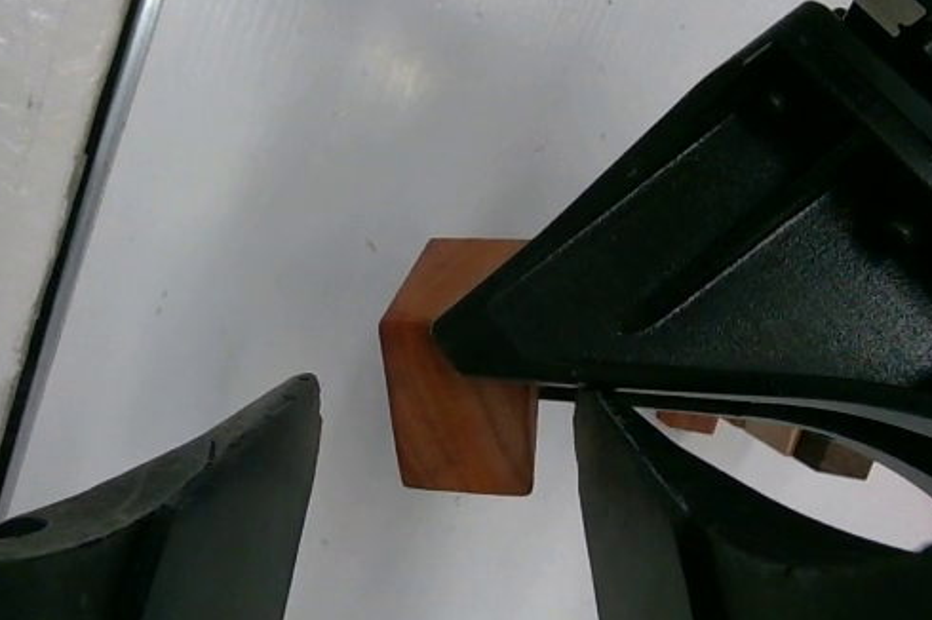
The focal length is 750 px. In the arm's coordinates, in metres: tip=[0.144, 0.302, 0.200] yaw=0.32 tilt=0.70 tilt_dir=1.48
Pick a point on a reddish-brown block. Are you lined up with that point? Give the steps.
Reddish-brown block: at (463, 428)
Going straight down, the gripper lands at: (443, 390)
Error right in the picture ~ 0.005 m
Error up in the picture ~ -0.009 m
Picture right, in the arm's axes = (cos(yaw), sin(yaw)) = (cos(0.32), sin(0.32)) = (0.949, 0.315)
Picture up, in the arm's axes = (-sin(yaw), cos(yaw)) = (-0.315, 0.949)
Move = error right * picture right + error up * picture up = 0.005 * (0.949, 0.315) + (-0.009) * (-0.315, 0.949) = (0.008, -0.007) m
Target = tip + move = (0.144, 0.302) + (0.008, -0.007) = (0.152, 0.295) m
Length of the move = sqrt(0.008**2 + (-0.007)**2) = 0.011 m
Lined up (within 0.02 m)? 0.011 < 0.02, so yes
